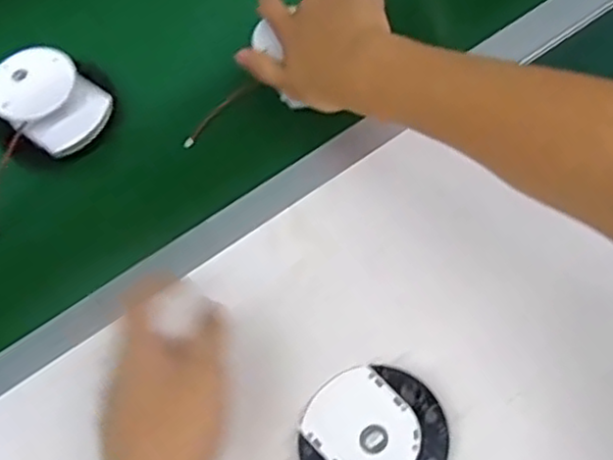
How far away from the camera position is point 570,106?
33.7 cm

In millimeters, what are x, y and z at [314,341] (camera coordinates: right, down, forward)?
(9, 86, 522)

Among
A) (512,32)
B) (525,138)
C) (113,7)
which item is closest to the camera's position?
(525,138)

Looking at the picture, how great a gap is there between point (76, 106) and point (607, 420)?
47.6cm

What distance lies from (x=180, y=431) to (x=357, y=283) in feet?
0.66

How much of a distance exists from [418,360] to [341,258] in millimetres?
100

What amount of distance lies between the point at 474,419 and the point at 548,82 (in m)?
0.27

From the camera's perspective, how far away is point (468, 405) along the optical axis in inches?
20.00

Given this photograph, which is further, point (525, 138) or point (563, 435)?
point (563, 435)

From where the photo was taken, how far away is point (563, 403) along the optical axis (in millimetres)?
488

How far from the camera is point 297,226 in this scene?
21.04 inches

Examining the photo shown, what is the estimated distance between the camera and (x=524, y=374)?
0.51m

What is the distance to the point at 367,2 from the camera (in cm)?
50.1

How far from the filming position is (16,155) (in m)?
0.58

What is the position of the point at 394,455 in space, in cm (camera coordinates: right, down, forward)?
(5.9, 14.6, 43.1)

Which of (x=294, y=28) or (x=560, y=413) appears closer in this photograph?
(x=560, y=413)

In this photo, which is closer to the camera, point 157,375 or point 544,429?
point 157,375

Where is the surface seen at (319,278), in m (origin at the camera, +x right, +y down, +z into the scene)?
(0.013, 0.038, 0.534)

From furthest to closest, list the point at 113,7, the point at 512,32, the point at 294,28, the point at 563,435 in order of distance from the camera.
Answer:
1. the point at 113,7
2. the point at 512,32
3. the point at 294,28
4. the point at 563,435

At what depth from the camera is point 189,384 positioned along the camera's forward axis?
401mm

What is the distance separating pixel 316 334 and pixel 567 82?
0.27m

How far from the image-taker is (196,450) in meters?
0.38
